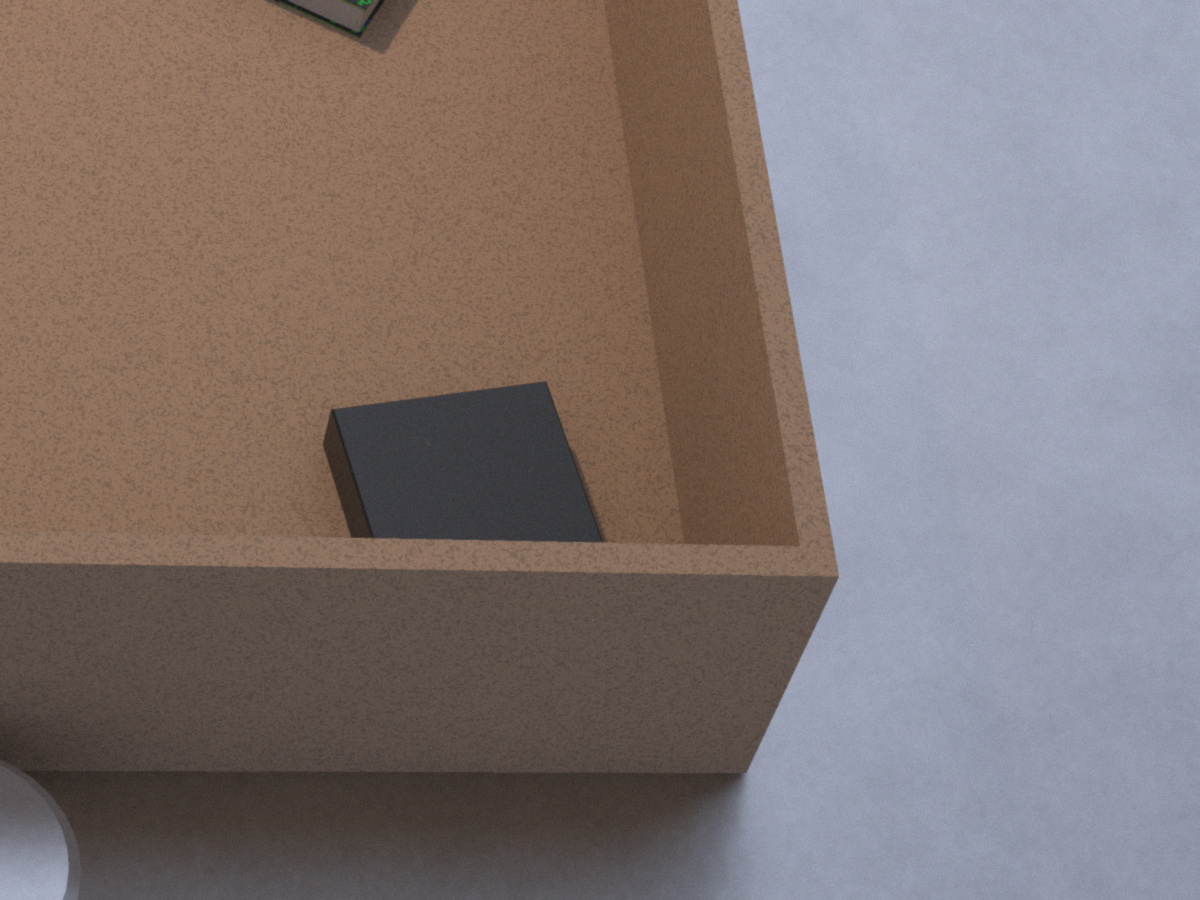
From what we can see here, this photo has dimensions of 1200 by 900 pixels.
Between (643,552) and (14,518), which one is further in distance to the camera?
(14,518)

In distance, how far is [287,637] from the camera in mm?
1050

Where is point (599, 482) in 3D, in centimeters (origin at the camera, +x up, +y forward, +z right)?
(-1.1, 120.4, 0.0)

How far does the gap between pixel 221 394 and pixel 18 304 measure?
7.7 centimetres

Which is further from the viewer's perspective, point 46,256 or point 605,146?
point 605,146

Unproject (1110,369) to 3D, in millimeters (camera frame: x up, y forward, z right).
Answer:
(30, 1284, 188)

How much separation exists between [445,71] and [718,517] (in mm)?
239

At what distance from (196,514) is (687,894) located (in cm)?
20.7

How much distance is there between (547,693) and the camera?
1.09m

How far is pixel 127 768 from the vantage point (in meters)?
1.10

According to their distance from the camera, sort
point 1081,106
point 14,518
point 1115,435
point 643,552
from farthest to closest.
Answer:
point 1081,106, point 1115,435, point 14,518, point 643,552

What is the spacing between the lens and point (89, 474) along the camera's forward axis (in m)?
1.16

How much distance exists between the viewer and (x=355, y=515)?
116.0 cm

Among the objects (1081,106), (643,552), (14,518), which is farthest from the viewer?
(1081,106)

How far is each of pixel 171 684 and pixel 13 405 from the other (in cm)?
15.4

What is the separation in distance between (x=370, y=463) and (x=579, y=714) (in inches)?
4.68

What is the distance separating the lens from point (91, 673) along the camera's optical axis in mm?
1054

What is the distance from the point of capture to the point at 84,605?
102.3 centimetres

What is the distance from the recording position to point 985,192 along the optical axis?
4.339ft

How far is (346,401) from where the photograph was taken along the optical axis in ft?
3.94

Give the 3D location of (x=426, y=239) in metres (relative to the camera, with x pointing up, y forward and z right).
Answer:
(0.075, 1.250, -0.062)

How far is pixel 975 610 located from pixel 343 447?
227mm
